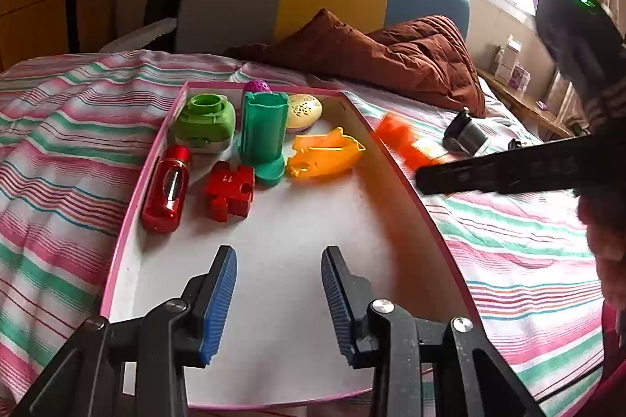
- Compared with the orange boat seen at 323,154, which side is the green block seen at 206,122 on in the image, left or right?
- left
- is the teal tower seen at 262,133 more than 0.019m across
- yes
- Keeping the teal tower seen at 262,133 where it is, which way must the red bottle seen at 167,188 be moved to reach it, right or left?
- right
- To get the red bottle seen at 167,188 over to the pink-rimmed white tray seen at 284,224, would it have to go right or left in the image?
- right
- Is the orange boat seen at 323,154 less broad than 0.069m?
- yes
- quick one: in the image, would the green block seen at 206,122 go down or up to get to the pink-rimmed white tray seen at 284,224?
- down
